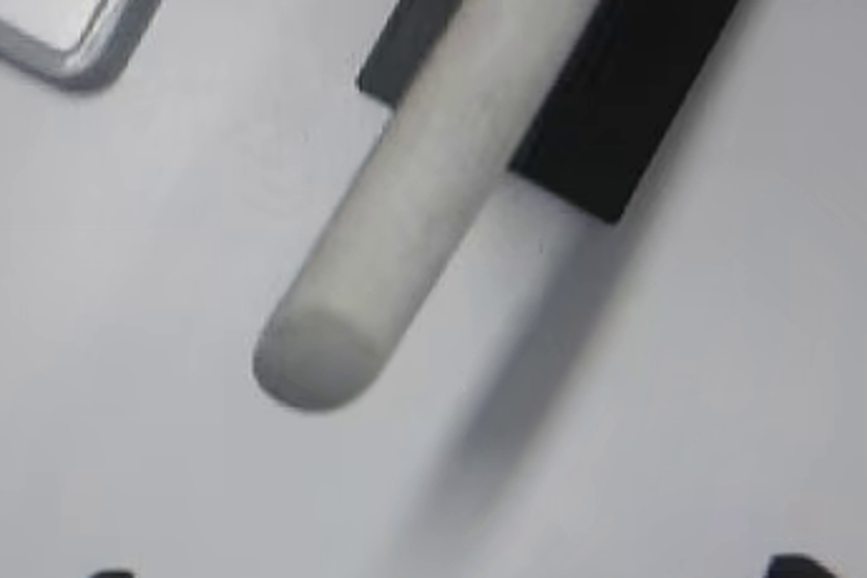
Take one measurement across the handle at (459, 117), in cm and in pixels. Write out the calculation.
Actual size ≈ 1.8 cm
Edges: (410, 87), (513, 150)
Size in pixels = √((513 - 410)² + (150 - 87)²) = 121 px
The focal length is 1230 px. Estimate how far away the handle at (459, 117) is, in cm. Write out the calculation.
Depth = focal length · actual size / size in pixels = 1230 · 1.8 / 121 = 18.3 cm
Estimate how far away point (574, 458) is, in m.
0.325
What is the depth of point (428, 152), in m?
0.178
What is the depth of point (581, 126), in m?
0.320
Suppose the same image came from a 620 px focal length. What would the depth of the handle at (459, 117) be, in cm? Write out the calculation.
Depth = focal length · actual size / size in pixels = 620 · 1.8 / 121 = 9.2 cm
